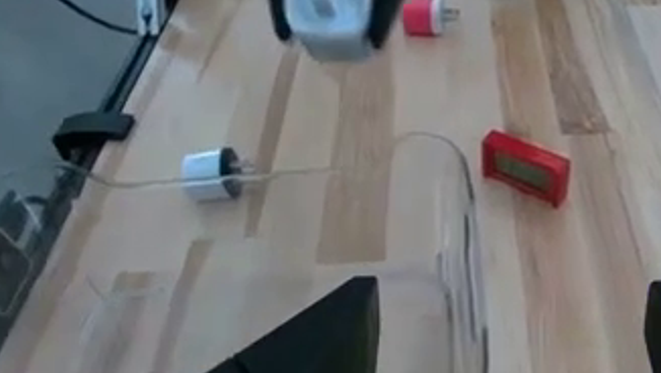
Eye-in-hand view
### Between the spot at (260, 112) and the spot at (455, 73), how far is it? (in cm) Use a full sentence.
The spot at (455, 73) and the spot at (260, 112) sit about 16.8 centimeters from each other.

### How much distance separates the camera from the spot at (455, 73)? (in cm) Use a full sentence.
From the viewpoint of this photo, the spot at (455, 73) is 56.5 centimeters away.

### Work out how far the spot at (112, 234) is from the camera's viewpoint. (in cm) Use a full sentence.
The spot at (112, 234) has a depth from the camera of 49.4 centimeters.

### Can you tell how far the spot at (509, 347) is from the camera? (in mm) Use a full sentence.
The estimated depth of the spot at (509, 347) from the camera is 370 millimeters.

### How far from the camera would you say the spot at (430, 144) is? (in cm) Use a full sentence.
The spot at (430, 144) appears at a camera distance of 50.4 centimeters.

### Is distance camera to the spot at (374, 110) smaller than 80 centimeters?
yes

